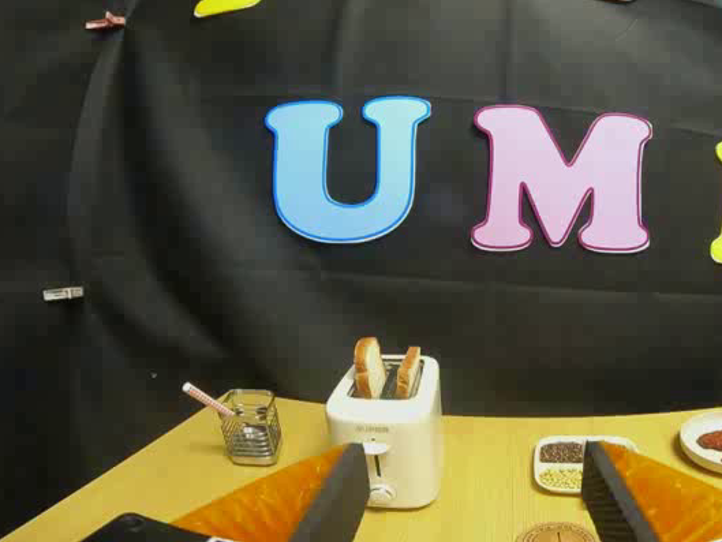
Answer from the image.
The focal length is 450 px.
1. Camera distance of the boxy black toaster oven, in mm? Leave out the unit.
Not in this picture.
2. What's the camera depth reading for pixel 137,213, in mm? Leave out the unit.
886
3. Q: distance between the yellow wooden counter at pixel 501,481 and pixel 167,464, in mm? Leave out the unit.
502
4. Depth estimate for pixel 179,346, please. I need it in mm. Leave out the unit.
904
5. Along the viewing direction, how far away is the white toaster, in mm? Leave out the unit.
454
